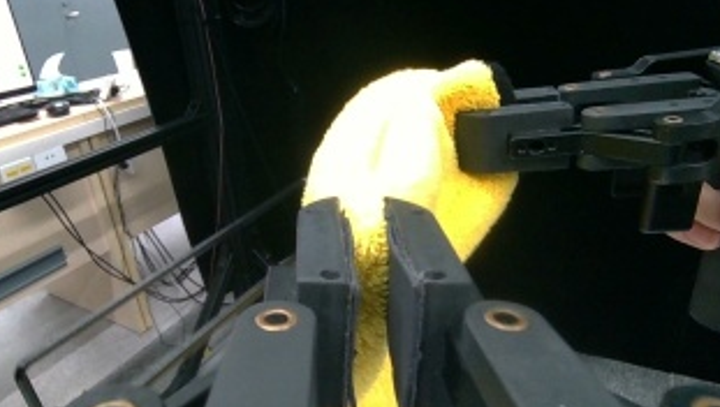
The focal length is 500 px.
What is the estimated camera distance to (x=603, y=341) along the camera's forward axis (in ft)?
4.24

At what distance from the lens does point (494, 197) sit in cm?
20.6

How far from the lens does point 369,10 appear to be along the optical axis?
115.8 centimetres

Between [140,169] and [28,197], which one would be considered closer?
[28,197]

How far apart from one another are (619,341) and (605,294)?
14.1 cm

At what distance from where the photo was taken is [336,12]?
119.9cm

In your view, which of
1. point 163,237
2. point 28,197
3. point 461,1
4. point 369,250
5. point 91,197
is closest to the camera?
point 369,250

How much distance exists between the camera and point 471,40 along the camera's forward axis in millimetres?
1087

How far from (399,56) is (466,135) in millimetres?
1034

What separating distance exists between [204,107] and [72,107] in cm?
43.4

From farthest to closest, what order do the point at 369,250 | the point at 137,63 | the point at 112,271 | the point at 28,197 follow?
the point at 112,271 > the point at 137,63 > the point at 28,197 > the point at 369,250

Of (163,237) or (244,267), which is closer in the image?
(244,267)

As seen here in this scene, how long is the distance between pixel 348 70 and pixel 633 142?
3.663 ft

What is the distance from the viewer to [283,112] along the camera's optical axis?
4.567 ft

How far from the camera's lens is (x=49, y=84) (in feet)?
4.82

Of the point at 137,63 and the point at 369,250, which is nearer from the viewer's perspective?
the point at 369,250

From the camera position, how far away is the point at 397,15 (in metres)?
1.14

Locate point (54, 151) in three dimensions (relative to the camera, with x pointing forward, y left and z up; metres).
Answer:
(1.239, 0.798, 0.137)

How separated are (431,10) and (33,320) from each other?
1.67 meters

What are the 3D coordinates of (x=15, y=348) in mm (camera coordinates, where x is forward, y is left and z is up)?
(1547, 1145, -481)

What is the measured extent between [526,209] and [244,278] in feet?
2.67

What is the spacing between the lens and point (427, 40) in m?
1.13

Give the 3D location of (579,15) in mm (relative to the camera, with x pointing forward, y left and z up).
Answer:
(974, -403, 348)
